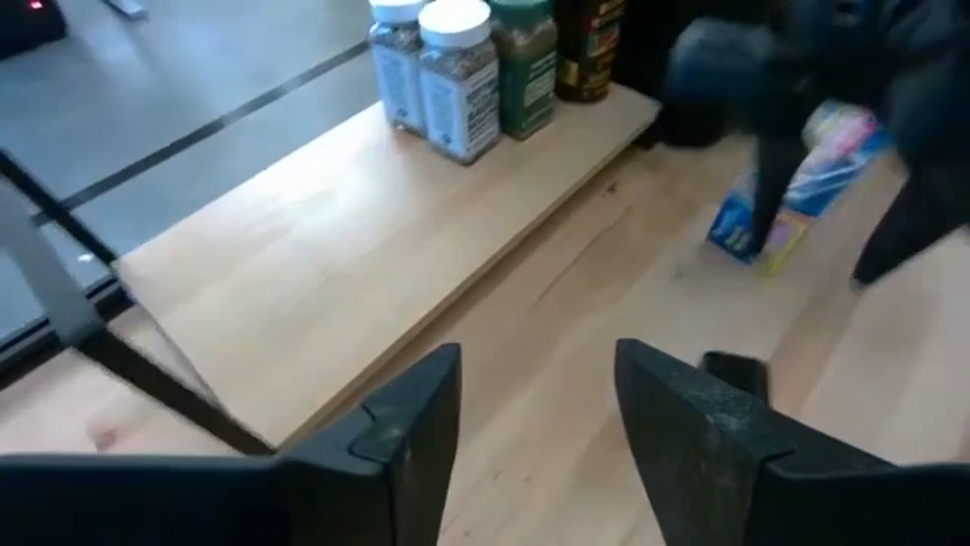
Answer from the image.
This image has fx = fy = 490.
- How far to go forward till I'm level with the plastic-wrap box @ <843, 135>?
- About 11.5 inches along the axis.
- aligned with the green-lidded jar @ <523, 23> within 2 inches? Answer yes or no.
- no
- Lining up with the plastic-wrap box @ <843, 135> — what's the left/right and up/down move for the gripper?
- Jog 10.3 inches to the right and 1.2 inches up.
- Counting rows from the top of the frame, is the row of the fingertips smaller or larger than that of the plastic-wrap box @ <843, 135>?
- The row number is larger for the fingertips.
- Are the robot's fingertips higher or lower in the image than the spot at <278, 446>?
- The robot's fingertips are higher in the image.
